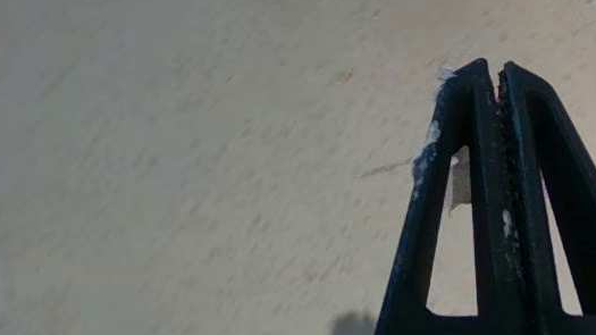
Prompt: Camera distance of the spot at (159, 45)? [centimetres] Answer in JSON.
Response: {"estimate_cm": 41.7}

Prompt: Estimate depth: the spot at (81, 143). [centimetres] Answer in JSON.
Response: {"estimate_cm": 39.6}

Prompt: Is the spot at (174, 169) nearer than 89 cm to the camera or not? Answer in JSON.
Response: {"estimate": true}

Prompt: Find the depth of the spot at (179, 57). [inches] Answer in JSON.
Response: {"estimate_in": 16.2}

